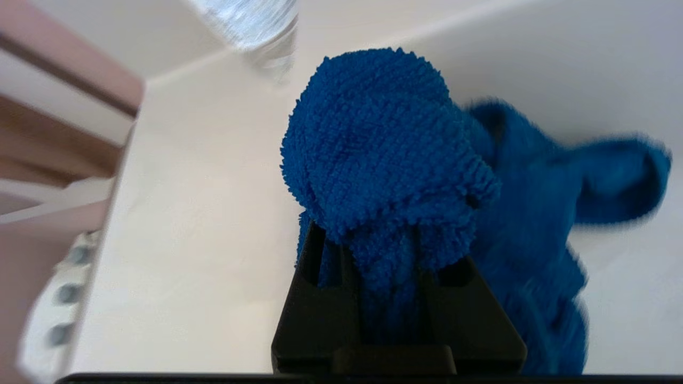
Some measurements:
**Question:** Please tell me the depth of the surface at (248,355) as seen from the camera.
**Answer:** Approximately 20.7 cm.

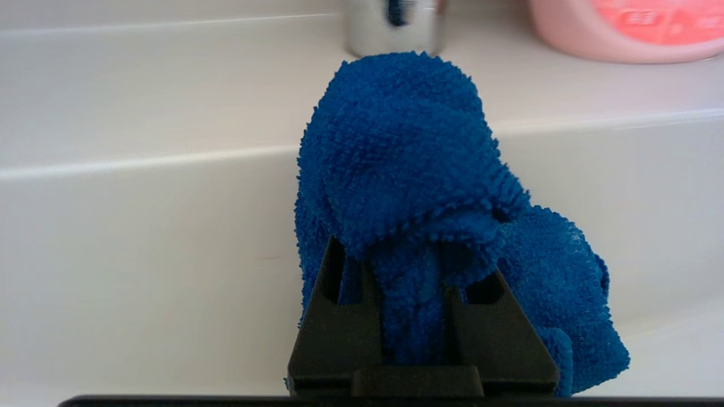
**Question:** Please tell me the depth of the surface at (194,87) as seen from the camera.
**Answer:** Approximately 16.6 cm.

